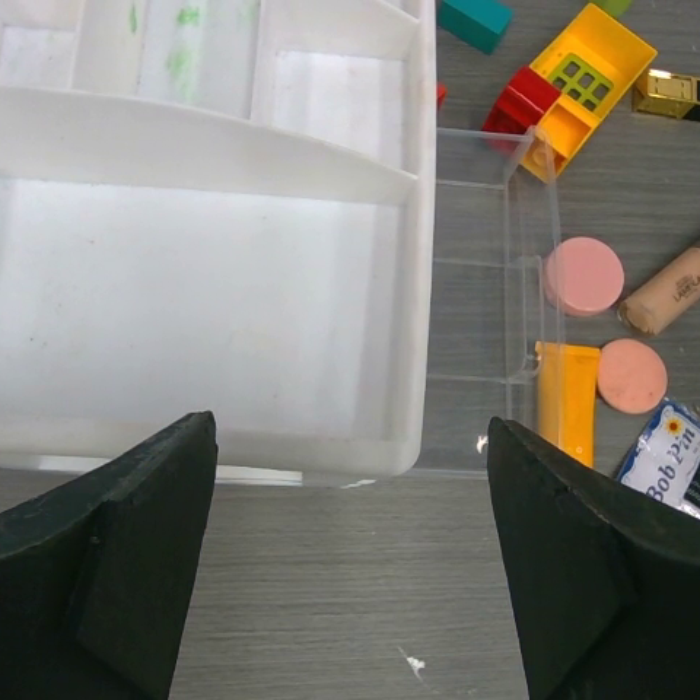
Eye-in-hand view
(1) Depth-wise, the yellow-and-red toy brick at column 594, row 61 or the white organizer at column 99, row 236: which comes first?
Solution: the white organizer
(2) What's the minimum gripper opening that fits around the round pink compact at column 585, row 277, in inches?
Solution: about 2.2 inches
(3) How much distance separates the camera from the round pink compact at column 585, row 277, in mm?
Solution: about 437 millimeters
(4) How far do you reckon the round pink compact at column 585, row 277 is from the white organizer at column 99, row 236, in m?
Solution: about 0.331 meters
